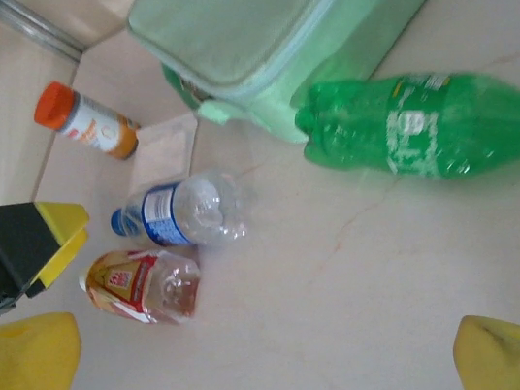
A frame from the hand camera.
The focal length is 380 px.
Question: The blue label at pixel (163, 231): which way does the green bottle at pixel (435, 125) have to move to get there, right or left?
Answer: Left.

Question: The green bottle at pixel (435, 125) is staying where it is; to get the blue label at pixel (163, 231) there, must it go farther from the camera or closer to it?
Answer: Closer.

